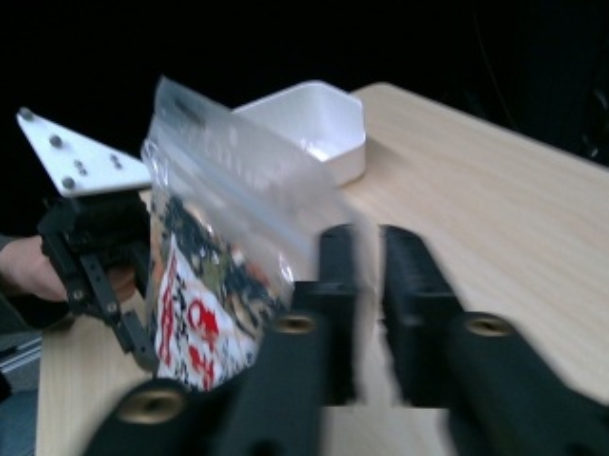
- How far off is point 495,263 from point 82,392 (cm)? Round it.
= 38
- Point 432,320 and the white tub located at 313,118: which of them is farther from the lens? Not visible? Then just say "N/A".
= white tub located at 313,118
